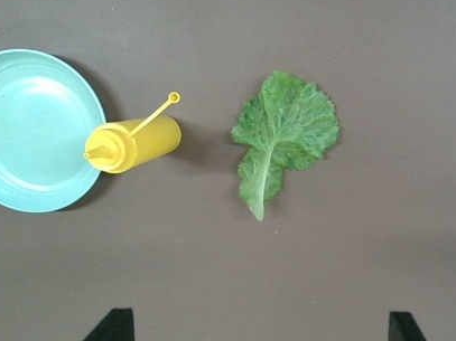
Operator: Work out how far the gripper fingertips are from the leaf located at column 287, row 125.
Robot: 14.3 inches
